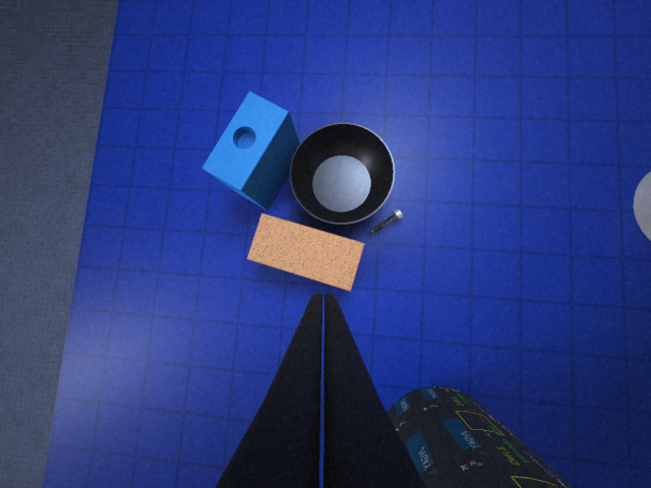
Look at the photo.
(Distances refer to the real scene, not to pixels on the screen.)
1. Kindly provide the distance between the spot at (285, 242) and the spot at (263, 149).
~7.5 cm
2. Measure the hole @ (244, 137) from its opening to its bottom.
~0.9 cm
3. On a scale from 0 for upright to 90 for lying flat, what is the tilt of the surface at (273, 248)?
~90°
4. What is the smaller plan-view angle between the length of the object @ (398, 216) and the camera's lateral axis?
~33°
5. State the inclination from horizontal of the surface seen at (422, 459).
~88°
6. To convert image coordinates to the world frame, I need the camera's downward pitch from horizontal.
~84°
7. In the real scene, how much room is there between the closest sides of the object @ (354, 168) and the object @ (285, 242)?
~0.9 cm
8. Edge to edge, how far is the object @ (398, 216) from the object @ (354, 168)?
~1.5 cm
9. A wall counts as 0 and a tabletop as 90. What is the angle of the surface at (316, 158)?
~43°
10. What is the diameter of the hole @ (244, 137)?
~1.8 cm
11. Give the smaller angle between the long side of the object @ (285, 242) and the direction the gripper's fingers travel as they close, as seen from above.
~16°
